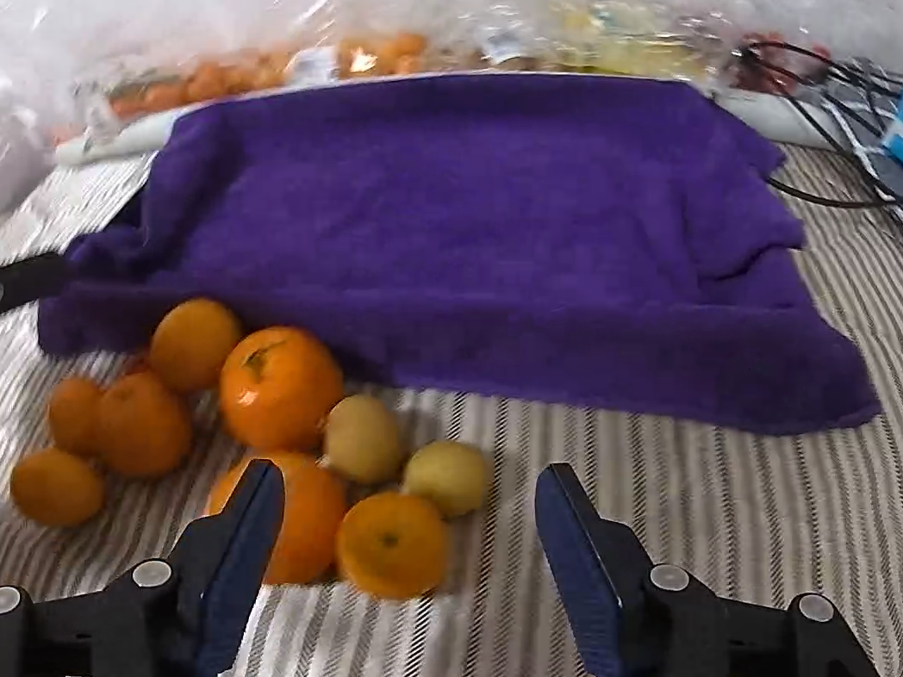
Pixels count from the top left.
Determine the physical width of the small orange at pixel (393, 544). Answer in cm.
3.1 centimeters wide.

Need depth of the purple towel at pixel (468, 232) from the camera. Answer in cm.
It's 24.9 centimeters away.

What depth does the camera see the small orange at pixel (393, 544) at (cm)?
Close to 13.0 centimeters.

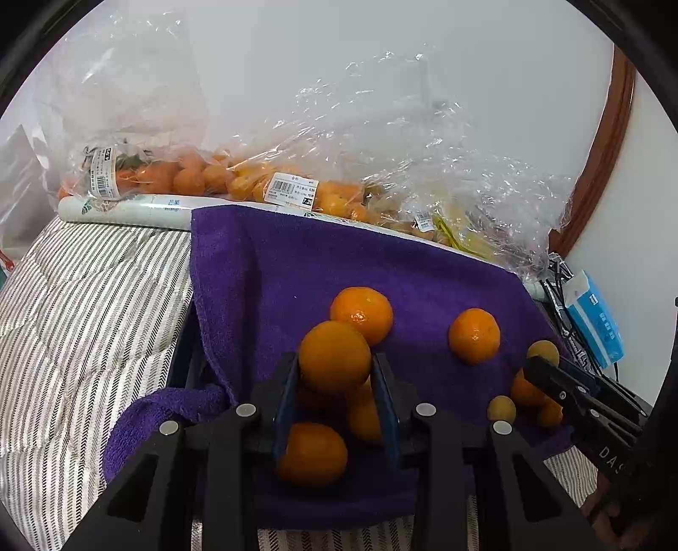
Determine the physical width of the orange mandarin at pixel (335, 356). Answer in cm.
3.3 centimeters wide.

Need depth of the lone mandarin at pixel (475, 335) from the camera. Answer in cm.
It's 17.0 centimeters away.

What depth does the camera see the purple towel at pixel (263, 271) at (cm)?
Close to 19.5 centimeters.

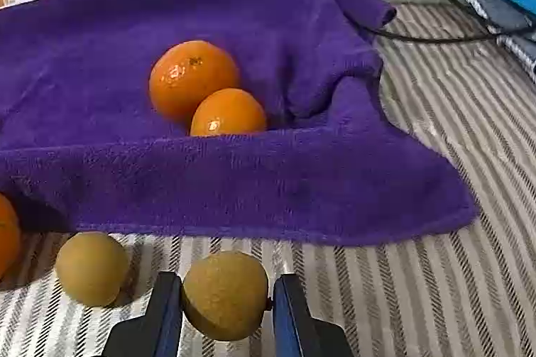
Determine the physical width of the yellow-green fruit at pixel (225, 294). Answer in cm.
2.2 centimeters wide.

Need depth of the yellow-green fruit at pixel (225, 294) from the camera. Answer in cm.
It's 11.0 centimeters away.

